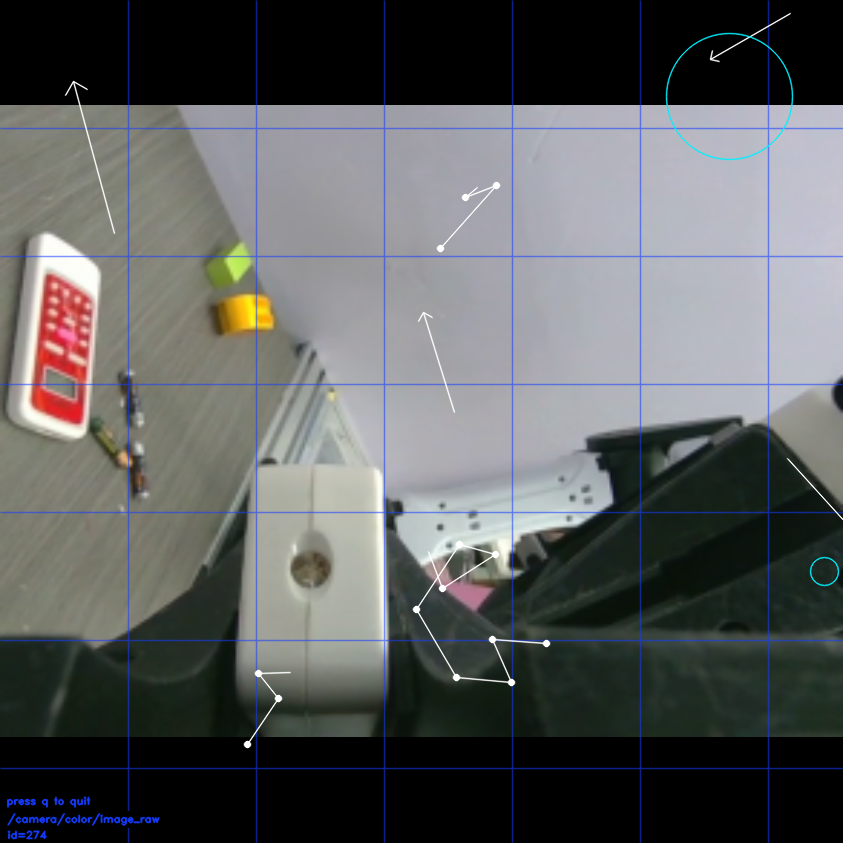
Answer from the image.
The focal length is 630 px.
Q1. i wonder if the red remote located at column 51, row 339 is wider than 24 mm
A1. yes

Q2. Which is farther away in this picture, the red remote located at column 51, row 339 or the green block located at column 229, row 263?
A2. the green block

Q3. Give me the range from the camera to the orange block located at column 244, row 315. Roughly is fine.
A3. 604 mm

